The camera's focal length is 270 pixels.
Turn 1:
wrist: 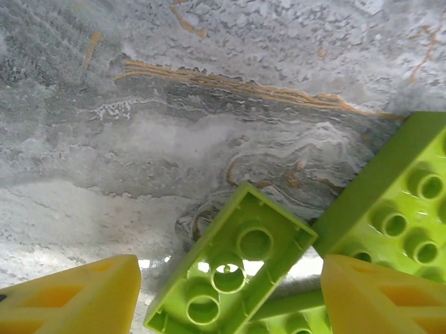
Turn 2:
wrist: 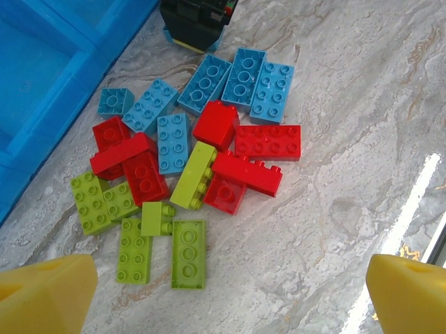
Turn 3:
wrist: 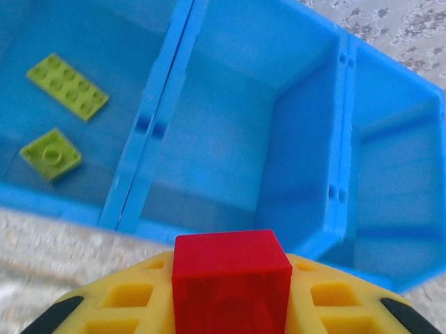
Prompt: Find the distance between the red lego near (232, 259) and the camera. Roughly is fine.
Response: 6 cm

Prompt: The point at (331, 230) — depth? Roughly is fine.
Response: 21 cm

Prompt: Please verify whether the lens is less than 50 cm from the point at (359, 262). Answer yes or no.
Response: Yes

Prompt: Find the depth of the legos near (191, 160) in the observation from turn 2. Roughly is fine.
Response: 26 cm

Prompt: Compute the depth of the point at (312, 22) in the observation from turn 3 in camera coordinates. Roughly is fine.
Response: 26 cm

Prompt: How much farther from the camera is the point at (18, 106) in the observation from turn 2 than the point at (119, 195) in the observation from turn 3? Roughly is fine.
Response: 17 cm

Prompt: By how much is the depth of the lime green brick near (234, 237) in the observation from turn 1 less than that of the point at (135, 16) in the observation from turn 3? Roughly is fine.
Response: 19 cm

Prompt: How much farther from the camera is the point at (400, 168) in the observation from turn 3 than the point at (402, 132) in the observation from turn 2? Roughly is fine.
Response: 7 cm

